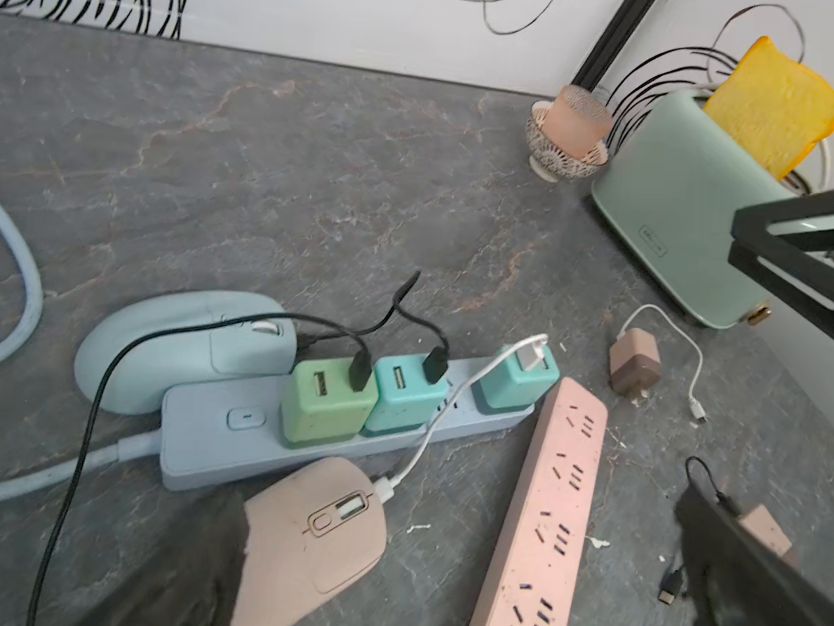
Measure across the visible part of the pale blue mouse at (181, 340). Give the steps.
Real span ≈ 4.9 cm
Edge pixels: (168, 294), (193, 382)
Span in pixels = sqrt((193 - 168)^2 + (382 - 294)^2) = 91 px
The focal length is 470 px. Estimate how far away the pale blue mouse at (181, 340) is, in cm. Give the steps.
Depth = focal length * real span / span in pixels = 470 * 4.9 / 91 = 25.3 cm
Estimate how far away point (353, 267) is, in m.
0.382
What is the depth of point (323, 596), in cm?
22.0
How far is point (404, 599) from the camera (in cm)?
25.9
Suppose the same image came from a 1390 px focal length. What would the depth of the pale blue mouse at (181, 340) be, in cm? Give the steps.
Depth = focal length * real span / span in pixels = 1390 * 4.9 / 91 = 74.8 cm
